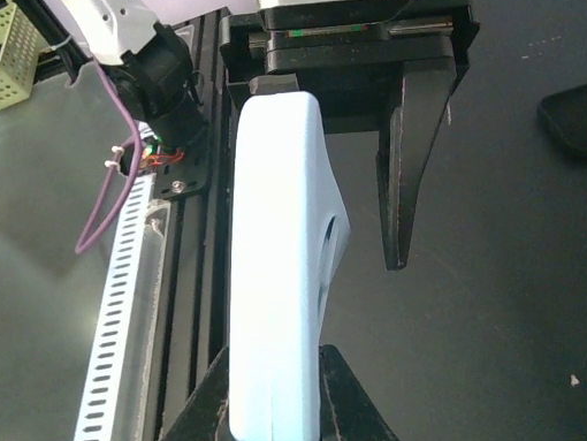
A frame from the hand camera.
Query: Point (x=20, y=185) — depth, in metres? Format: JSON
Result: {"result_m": 0.637}
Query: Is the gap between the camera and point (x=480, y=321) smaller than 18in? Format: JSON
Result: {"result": true}
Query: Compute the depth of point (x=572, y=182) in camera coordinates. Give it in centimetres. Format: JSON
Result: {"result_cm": 38.6}
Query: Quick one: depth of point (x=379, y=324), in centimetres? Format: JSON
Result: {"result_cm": 36.6}
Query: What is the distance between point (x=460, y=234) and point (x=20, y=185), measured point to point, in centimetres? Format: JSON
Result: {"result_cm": 60.2}
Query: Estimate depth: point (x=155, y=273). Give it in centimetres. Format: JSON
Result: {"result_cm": 46.1}
